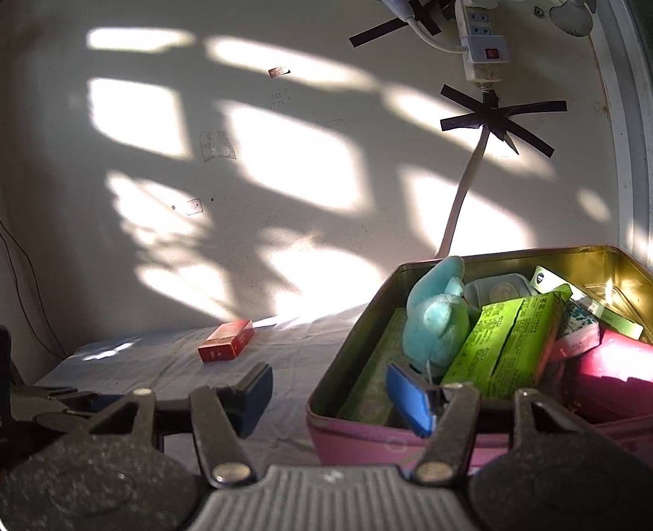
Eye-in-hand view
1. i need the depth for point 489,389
About 18.8 centimeters
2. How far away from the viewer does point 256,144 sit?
About 49.6 centimeters
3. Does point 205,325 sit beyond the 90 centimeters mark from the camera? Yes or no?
No
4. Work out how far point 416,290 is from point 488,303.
About 9.6 centimeters
